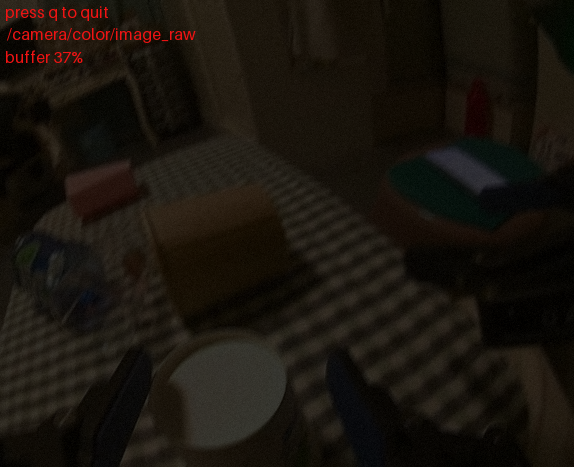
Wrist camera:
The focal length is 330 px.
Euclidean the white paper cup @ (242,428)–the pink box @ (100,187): 387 millimeters
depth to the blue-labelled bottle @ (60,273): 211 millimeters
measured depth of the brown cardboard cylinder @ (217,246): 197 millimeters
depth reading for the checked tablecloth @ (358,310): 213 millimeters
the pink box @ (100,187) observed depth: 376 millimeters
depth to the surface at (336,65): 1269 millimeters
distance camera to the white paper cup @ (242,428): 89 millimeters
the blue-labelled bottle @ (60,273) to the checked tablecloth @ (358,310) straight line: 228 millimeters
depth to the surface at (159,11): 1940 millimeters
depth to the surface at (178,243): 187 millimeters
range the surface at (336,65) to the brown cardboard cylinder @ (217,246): 1326 millimeters
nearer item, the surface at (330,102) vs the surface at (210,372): the surface at (210,372)
